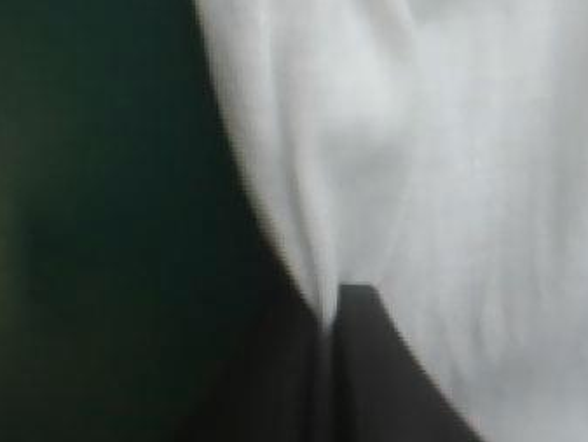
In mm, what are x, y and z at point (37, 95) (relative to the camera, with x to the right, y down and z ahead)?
(-37, -18, 126)

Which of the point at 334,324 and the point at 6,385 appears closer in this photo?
the point at 334,324

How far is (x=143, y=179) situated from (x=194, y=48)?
0.069 ft

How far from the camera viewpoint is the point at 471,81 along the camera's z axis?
0.407ft

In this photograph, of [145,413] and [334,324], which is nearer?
[334,324]

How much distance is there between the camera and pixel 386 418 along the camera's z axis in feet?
0.281

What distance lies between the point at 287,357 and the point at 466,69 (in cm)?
5.3

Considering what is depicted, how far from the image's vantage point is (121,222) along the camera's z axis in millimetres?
131

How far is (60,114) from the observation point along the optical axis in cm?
12.7

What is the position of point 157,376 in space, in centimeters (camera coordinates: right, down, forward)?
(-2.1, 2.4, 13.8)

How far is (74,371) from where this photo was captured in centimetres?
13.9

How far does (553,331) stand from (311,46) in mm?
54

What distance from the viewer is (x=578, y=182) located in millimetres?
124

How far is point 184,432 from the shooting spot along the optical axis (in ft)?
0.270

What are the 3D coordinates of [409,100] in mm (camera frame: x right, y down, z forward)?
(17, -17, 123)

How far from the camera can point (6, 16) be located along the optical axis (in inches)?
4.85

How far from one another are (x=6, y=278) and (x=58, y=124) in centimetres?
2.6

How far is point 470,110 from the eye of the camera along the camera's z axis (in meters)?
0.125
